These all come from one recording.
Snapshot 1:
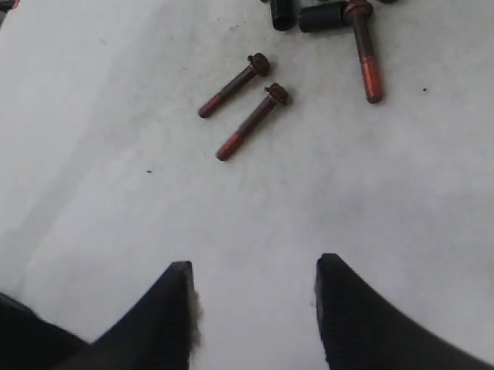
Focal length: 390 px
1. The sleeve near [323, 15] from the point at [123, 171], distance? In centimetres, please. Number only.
23.4
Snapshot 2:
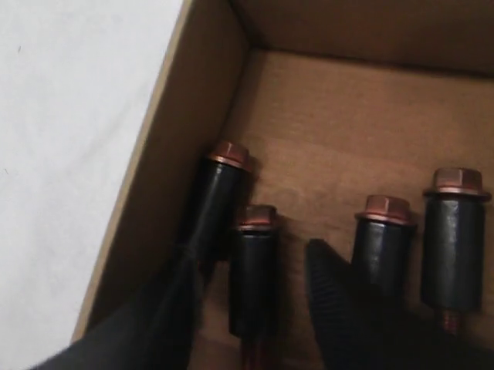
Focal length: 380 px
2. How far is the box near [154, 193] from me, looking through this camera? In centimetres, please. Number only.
12.1
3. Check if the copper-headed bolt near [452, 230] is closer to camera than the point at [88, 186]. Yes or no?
yes
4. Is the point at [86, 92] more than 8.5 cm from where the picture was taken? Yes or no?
yes
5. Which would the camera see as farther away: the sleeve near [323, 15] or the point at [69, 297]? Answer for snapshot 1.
point at [69, 297]
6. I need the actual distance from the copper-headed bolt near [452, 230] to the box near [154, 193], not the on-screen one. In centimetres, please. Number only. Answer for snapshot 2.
9.8
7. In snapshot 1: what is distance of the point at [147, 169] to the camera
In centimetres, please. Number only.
36.3
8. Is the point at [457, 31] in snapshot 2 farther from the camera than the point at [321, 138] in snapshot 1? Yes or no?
no
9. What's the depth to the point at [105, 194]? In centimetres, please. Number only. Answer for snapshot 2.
18.2
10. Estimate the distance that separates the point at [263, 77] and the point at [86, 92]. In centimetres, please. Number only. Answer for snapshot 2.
9.9
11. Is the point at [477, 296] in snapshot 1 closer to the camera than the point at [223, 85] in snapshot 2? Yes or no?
no
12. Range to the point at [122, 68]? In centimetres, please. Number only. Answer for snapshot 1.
42.6
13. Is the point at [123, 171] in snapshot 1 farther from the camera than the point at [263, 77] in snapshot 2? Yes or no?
yes
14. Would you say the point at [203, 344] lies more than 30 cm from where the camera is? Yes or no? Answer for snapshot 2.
no
